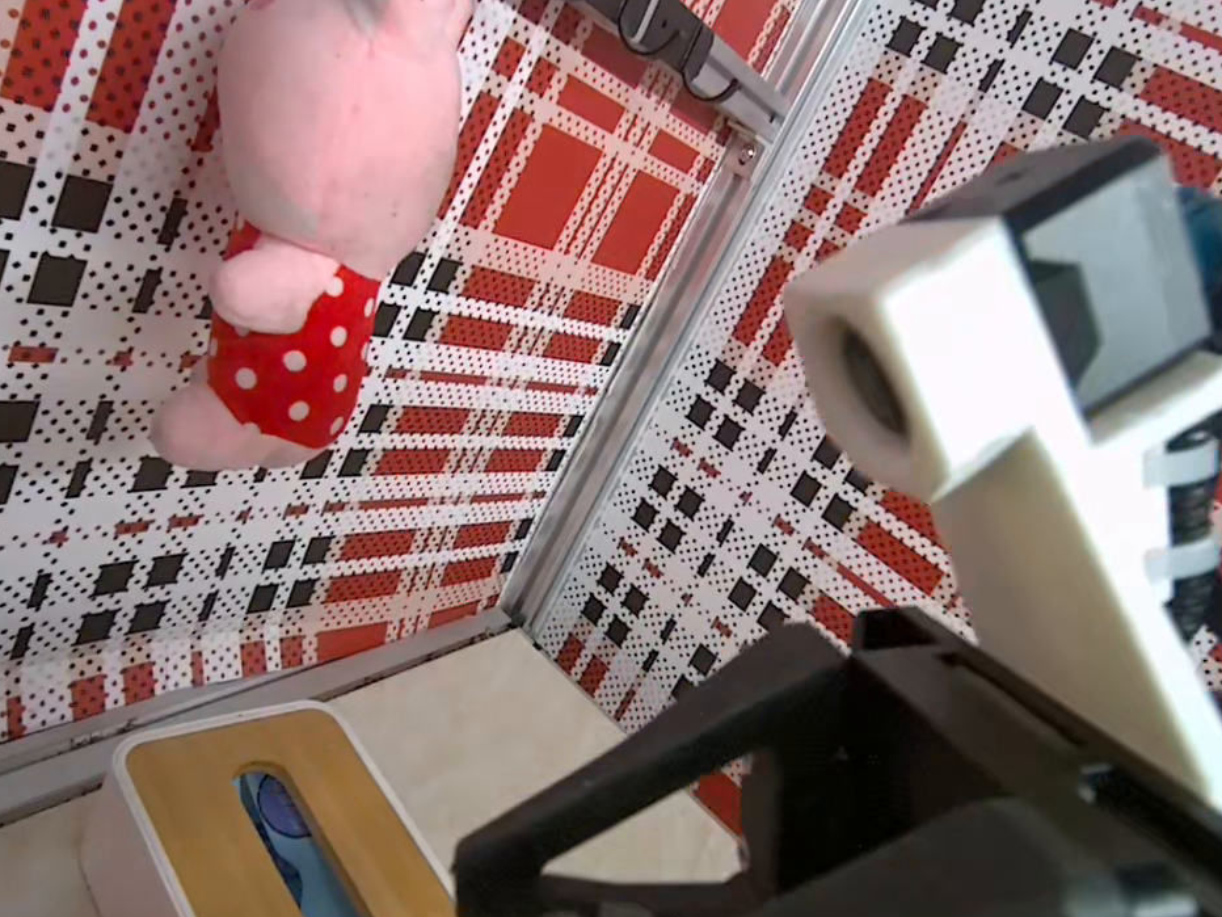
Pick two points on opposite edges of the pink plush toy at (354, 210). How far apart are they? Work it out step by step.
Actual span ≈ 7.3 cm
Edge pixels: (231, 189), (431, 224)
Span in pixels = √((431 − 231)² + (224 − 189)²) = 203 px
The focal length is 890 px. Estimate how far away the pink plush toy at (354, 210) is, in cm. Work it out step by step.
Depth = focal length × actual span / span in pixels = 890 × 7.3 / 203 = 32.0 cm
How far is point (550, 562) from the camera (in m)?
0.825
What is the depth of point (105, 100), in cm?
33.8
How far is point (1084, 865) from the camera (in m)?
0.108
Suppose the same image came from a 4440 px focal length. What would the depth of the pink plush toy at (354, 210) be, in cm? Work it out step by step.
Depth = focal length × actual span / span in pixels = 4440 × 7.3 / 203 = 159.7 cm
